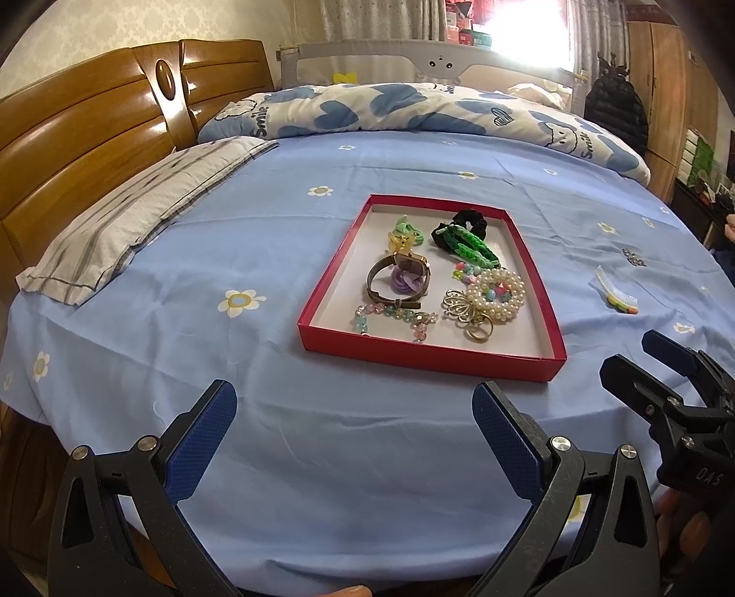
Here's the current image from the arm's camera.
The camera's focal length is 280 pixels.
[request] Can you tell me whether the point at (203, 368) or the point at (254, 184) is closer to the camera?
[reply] The point at (203, 368)
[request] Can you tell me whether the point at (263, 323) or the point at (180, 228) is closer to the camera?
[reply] The point at (263, 323)
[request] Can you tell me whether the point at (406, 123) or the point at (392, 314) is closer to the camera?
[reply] The point at (392, 314)
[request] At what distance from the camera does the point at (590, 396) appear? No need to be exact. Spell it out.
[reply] Seven inches
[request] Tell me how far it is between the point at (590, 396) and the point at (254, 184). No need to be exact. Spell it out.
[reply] Twenty-six inches
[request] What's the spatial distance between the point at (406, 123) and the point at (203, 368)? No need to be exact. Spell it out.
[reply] Thirty-eight inches
